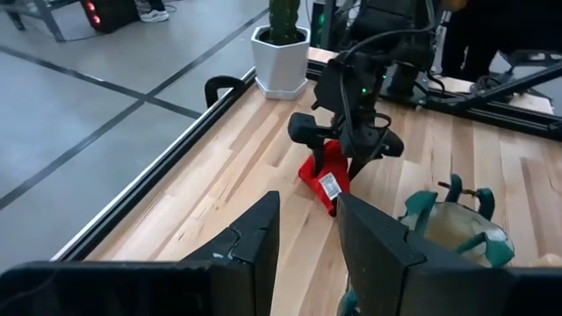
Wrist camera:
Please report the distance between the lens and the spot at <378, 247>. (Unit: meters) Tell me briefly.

Measured from the camera, the spot at <378, 247> is 0.069m away.

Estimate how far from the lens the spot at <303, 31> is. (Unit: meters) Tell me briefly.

From the lens, the spot at <303, 31> is about 0.676m away.

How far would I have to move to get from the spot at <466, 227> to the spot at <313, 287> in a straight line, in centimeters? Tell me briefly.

The real-world distance between the spot at <466, 227> and the spot at <313, 287> is approximately 21.1cm.

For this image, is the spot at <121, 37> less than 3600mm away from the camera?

Yes

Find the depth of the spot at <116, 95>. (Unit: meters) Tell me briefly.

The camera is separated from the spot at <116, 95> by 2.162m.

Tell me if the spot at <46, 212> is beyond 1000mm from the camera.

Yes

